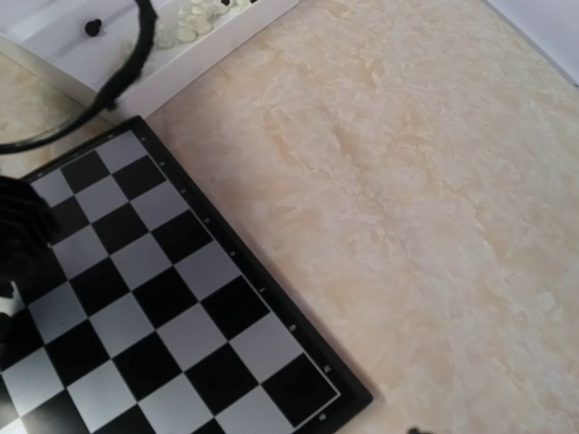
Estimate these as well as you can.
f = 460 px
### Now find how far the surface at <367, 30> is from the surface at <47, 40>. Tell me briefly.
Approximately 13.3 inches.

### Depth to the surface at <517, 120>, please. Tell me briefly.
Estimated at 15.8 inches.

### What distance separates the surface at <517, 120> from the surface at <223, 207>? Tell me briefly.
Around 11.1 inches, point to point.

